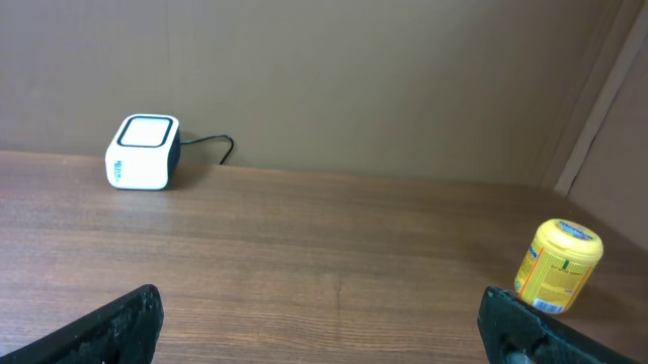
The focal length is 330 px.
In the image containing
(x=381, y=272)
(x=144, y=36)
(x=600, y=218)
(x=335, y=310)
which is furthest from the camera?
(x=600, y=218)

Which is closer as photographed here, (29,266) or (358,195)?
(29,266)

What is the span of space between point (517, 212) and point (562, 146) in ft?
0.678

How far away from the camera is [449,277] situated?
392mm

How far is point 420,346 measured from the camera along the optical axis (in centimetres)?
30.2

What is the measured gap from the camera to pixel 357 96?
59.7cm

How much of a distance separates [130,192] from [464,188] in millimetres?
582

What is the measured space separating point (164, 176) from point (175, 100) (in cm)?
16.2

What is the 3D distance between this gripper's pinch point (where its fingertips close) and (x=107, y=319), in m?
0.052

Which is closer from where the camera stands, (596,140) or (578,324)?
(578,324)

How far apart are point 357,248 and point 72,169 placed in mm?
494

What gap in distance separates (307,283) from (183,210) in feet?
0.727

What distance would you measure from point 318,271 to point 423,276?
126 mm

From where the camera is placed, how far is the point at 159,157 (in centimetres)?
49.3

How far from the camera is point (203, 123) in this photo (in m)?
0.607

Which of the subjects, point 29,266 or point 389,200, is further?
point 389,200

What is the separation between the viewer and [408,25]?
1.796ft

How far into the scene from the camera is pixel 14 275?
332mm

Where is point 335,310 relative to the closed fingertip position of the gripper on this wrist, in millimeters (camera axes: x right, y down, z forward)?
(15, 96, 234)

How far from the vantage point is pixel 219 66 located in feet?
1.850

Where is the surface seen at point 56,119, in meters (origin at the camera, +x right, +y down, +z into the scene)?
(-0.480, -0.111, 0.589)

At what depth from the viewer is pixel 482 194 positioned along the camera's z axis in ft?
2.021

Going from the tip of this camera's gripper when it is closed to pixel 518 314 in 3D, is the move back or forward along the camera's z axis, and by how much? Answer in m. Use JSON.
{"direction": "back", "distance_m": 0.018}

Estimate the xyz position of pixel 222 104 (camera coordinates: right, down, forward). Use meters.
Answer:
(-0.179, -0.138, 0.593)

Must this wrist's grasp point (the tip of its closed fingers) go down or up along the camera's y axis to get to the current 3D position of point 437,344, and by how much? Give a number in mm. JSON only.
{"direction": "down", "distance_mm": 118}

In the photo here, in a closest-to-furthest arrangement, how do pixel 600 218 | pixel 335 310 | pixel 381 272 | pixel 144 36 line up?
1. pixel 335 310
2. pixel 381 272
3. pixel 144 36
4. pixel 600 218

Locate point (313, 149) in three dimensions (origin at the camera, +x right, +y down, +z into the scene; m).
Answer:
(-0.015, -0.061, 0.637)
